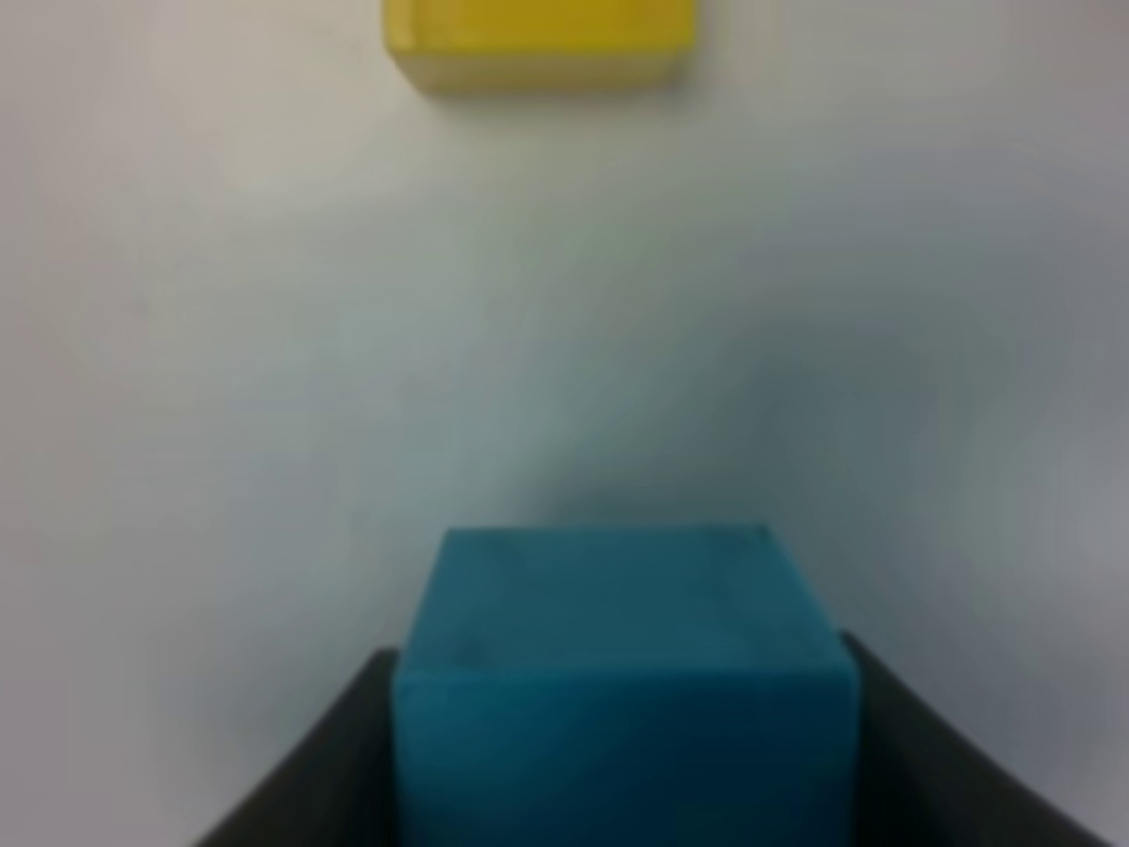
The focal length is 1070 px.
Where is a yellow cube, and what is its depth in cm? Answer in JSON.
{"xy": [544, 43], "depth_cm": 14.1}
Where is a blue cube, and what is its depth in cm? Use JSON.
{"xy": [623, 680], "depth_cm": 10.8}
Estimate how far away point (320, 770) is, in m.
0.11
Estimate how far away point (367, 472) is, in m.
0.18
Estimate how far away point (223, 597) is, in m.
0.18
